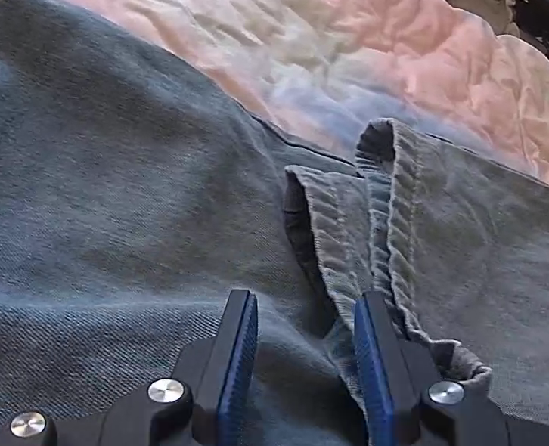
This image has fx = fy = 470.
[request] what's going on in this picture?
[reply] a two-fingered gripper is reaching over a folded grey-blue denim garment lying on a pastel quilted cover.
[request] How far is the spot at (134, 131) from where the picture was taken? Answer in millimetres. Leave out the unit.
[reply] 193
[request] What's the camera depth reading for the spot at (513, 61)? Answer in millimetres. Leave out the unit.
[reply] 573
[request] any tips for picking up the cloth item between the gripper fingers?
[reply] pinch it gently by the thick stitched edges and lift slowly so the folds don't slip apart.
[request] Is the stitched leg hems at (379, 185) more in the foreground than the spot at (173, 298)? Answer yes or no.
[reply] No.
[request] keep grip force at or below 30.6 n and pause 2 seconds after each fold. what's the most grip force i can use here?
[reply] you can use up to 30.6 n of grip force.
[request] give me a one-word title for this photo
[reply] laundry
